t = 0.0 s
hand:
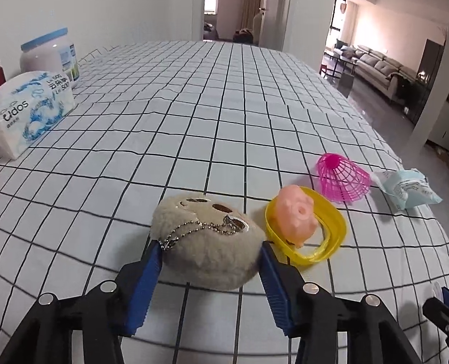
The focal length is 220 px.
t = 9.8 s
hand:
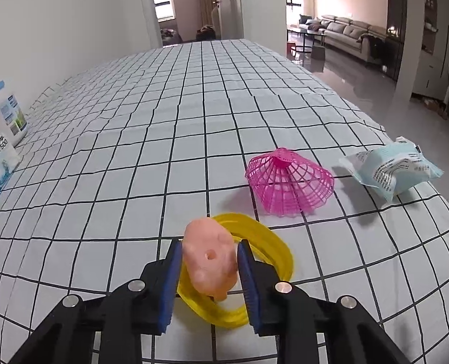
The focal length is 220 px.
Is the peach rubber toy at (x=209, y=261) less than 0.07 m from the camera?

Nope.

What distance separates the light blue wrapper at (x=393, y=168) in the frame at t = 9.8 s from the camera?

0.155 m.

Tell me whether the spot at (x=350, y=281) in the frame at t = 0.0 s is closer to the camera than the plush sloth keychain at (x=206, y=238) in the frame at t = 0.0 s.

Nope.

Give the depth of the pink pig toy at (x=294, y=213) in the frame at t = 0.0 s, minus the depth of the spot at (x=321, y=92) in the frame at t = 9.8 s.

-0.177 m.

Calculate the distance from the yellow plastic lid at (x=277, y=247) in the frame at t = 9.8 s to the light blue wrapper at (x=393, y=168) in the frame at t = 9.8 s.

0.131 m.

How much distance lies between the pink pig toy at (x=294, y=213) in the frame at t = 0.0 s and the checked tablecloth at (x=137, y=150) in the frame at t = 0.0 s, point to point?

0.189 m.

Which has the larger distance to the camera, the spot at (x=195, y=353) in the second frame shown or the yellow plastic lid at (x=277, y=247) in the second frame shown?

The yellow plastic lid at (x=277, y=247) in the second frame shown.

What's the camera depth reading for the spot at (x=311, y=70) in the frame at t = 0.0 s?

0.667 m.

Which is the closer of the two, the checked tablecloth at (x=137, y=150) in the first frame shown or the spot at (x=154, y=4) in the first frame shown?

The checked tablecloth at (x=137, y=150) in the first frame shown.

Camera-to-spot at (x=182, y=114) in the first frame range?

0.314 m.

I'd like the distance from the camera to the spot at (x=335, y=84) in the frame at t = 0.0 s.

3.251 m.

